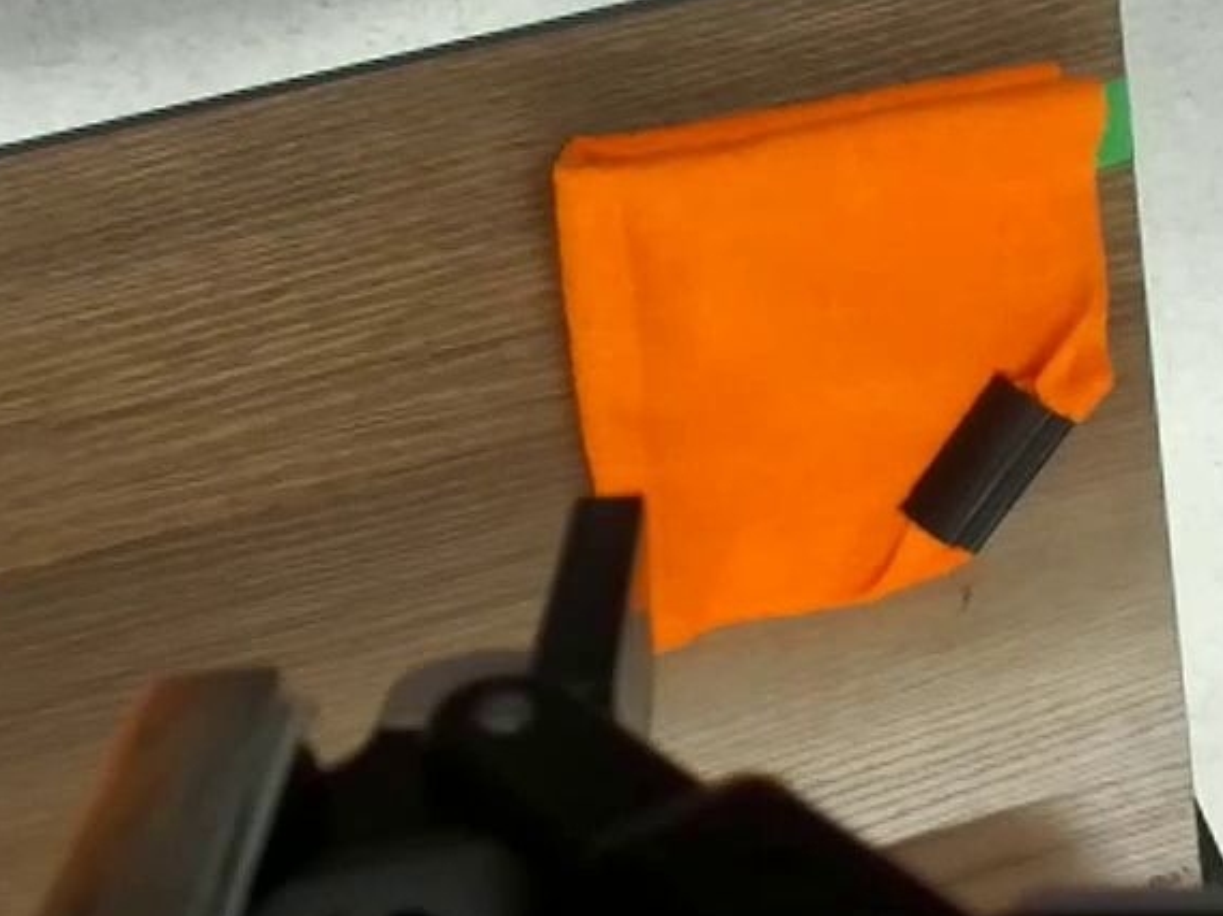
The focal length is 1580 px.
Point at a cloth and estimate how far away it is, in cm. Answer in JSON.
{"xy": [835, 336], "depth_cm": 44.5}
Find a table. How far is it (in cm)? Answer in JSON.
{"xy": [136, 358], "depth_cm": 40.8}
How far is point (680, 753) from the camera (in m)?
0.50
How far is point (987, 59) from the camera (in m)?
0.43
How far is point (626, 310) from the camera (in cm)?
41.6
